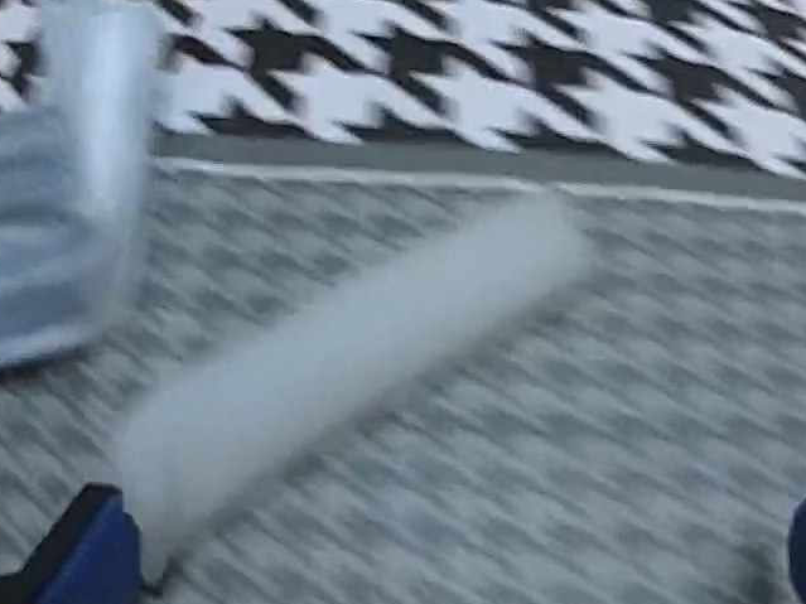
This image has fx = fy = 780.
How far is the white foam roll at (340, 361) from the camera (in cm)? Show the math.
Real span ≈ 2.4 cm
Opposite edges: (301, 305), (377, 415)
Apparent span = sqrt((377 - 301)^2 + (415 - 305)^2) = 134 px
Distance = focal length * real span / apparent span = 780 * 2.4 / 134 = 14.0 cm
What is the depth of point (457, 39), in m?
0.197
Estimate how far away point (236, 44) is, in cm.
19.2
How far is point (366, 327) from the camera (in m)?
0.134
